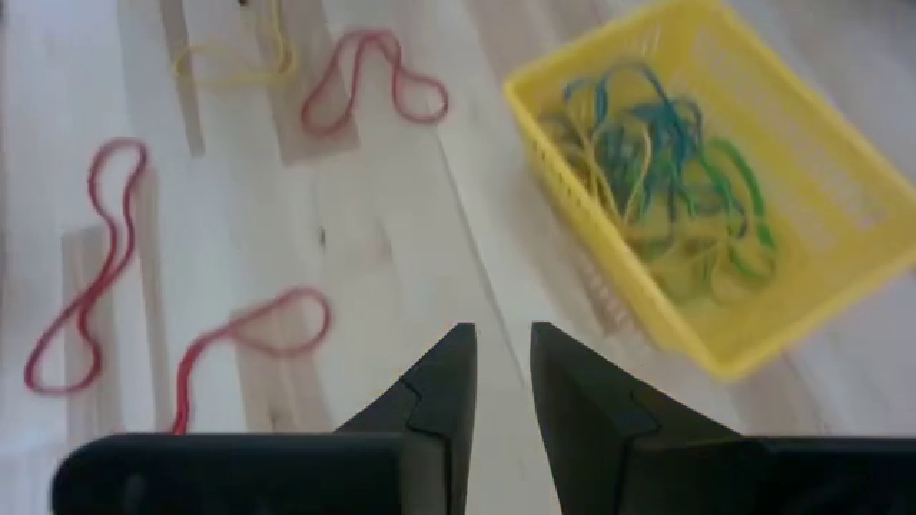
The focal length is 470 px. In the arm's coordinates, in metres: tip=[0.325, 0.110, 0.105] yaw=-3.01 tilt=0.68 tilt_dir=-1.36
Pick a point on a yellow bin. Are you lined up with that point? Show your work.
Yellow bin: at (840, 199)
Spot straight below the gripper: (498, 379)
Error right in the image ≈ 0.152 m
Error up in the image ≈ 0.075 m
Image right, in the arm's axes = (cos(yaw), sin(yaw)) = (cos(-3.01), sin(-3.01)) = (-0.991, -0.131)
Image up, in the arm's axes = (-sin(yaw), cos(yaw)) = (0.131, -0.991)
Move = error right · image right + error up · image up = 0.152 · (-0.991, -0.131) + 0.075 · (0.131, -0.991) = (-0.141, -0.094) m
Goal = tip + move = (0.325, 0.110) + (-0.141, -0.094) = (0.184, 0.016) m
Length of the move = √((-0.141)² + (-0.094)²) = 0.169 m
Lined up (within 0.02 m)? 0.169 ≥ 0.02, so no
